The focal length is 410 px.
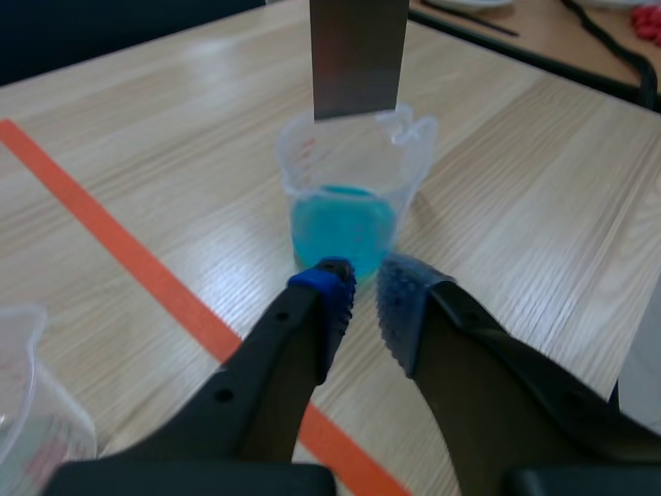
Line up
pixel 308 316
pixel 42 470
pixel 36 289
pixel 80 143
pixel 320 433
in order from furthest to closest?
pixel 80 143
pixel 36 289
pixel 320 433
pixel 42 470
pixel 308 316

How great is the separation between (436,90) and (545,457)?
0.474 m

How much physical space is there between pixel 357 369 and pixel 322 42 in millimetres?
178

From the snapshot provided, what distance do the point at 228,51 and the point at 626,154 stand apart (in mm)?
466

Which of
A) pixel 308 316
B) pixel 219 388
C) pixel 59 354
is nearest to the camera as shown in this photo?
pixel 219 388

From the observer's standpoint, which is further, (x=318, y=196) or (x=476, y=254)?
(x=476, y=254)

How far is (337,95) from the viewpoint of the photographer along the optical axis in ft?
0.644

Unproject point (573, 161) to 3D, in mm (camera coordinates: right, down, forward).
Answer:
(236, -93, 397)

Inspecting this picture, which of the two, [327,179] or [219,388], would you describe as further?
[327,179]

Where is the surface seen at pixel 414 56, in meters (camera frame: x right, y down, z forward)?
(0.105, -0.261, 0.525)

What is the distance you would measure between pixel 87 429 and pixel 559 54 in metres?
0.677

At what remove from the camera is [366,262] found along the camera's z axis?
0.914ft

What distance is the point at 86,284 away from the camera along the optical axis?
27.4cm

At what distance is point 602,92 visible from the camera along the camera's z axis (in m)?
0.522

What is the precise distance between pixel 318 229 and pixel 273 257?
0.057 metres

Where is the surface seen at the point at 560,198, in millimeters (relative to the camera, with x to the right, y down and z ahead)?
(202, -51, 360)

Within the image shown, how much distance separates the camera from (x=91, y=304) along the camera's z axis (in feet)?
0.868

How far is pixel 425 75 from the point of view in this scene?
0.491m

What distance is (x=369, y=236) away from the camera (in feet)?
0.847

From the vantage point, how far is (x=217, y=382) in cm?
6.9

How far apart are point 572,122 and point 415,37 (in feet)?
0.814

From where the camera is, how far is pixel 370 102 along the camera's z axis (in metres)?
0.200

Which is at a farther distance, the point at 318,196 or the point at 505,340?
the point at 318,196
